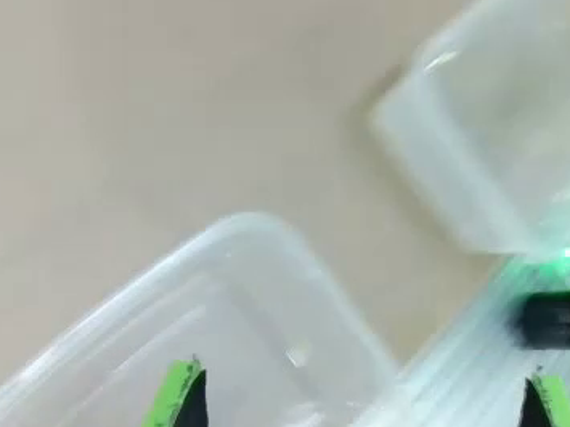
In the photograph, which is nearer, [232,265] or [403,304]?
[232,265]

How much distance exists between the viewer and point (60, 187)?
408 millimetres

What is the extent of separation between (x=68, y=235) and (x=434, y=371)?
0.46m

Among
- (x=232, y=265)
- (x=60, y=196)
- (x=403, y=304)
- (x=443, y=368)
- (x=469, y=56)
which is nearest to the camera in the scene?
(x=60, y=196)

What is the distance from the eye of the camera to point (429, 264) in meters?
0.52

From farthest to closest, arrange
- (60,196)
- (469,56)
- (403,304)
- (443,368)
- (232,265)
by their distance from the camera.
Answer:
1. (443,368)
2. (469,56)
3. (403,304)
4. (232,265)
5. (60,196)

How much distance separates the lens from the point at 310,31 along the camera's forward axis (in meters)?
0.50

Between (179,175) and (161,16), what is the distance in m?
0.13

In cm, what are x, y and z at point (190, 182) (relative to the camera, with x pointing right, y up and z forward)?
(-7.3, 2.4, 44.5)

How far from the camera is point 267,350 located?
1.468ft

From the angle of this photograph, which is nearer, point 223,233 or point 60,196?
point 60,196

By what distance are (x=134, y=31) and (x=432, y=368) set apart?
1.630 feet

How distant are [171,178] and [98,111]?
77 mm

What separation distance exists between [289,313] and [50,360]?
0.19 metres

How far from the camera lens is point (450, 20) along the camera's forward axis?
56.6 cm

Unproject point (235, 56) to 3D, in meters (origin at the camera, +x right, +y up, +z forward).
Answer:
(-0.043, 0.130, 0.473)

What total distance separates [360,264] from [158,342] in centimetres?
18.1

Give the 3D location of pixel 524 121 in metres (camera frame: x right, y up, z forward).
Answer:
(0.255, 0.102, 0.585)

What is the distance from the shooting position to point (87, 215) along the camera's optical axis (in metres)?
0.41

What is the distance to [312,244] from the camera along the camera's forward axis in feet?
1.56

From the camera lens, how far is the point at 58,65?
0.42 m

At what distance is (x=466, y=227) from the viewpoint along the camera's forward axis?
49.7 cm

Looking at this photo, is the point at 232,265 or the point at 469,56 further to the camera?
the point at 469,56
